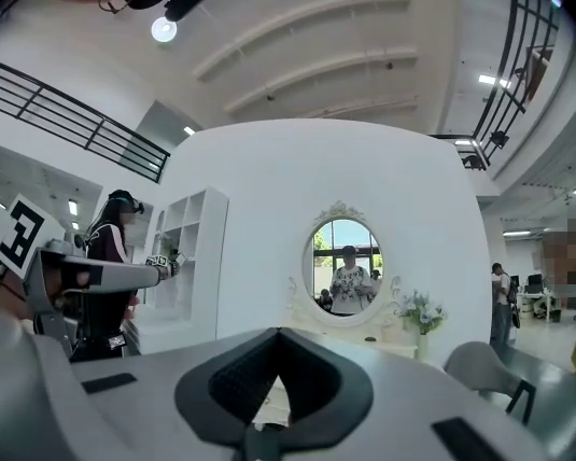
In the real scene, point (275, 262) and point (268, 213) are separated by 0.37 m, point to point.
The distance from the camera to point (224, 229) is 1.38 m.
From where the picture was taken, point (305, 122) is about 1.40 m away.
Measured from the camera, point (146, 320) is 0.84 m away.
